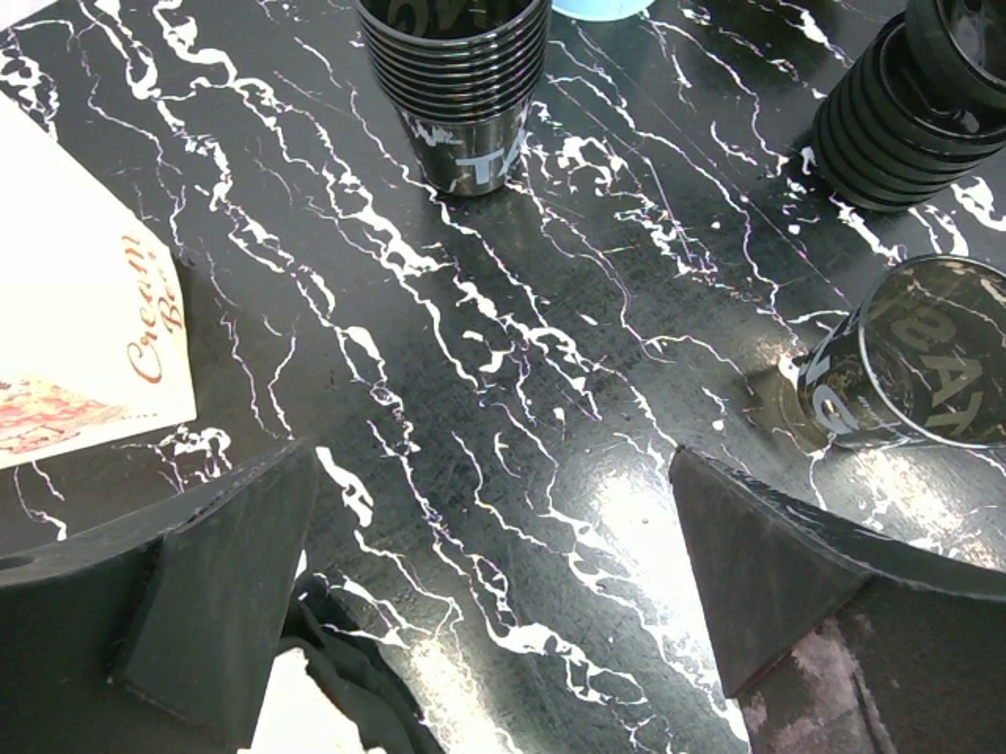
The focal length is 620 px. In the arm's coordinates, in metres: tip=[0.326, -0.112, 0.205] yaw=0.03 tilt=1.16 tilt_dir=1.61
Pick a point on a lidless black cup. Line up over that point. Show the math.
Lidless black cup: pixel (909, 373)
Going straight down, the gripper lands at: (503, 520)
Error right in the picture ≈ 0.221 m
Error up in the picture ≈ 0.079 m
Picture right, in the arm's axes = (cos(yaw), sin(yaw)) = (cos(0.03), sin(0.03)) = (1.000, 0.030)
Picture up, in the arm's axes = (-sin(yaw), cos(yaw)) = (-0.030, 1.000)
Move = error right × picture right + error up × picture up = 0.221 × (1.000, 0.030) + 0.079 × (-0.030, 1.000) = (0.219, 0.086) m
New position = tip + move = (0.326, -0.112) + (0.219, 0.086) = (0.545, -0.026) m
Distance to move = √(0.219² + 0.086²) = 0.235 m
Lined up before moving (within 0.02 m)? 0.235 ≥ 0.02, so no
